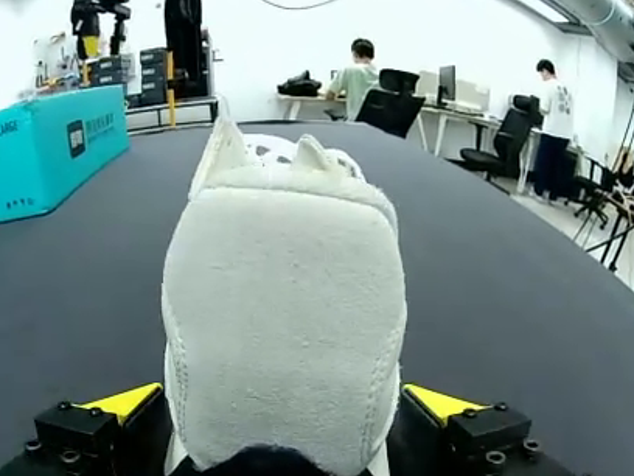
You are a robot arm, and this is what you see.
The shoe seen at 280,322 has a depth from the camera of 58 mm.
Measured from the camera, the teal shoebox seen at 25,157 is 281 mm away.
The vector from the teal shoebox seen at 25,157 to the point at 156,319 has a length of 320 mm.
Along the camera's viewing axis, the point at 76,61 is 2239 mm out.
